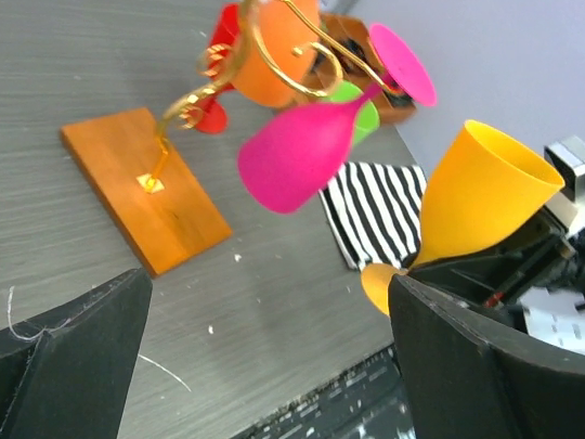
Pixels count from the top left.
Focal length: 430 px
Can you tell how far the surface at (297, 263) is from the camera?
24.0 in
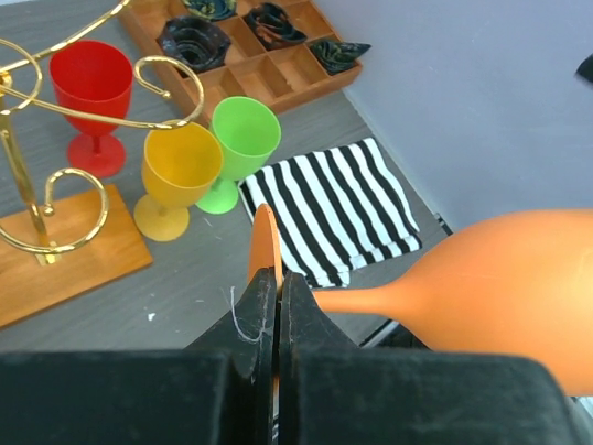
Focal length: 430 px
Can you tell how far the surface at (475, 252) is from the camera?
6.5 in
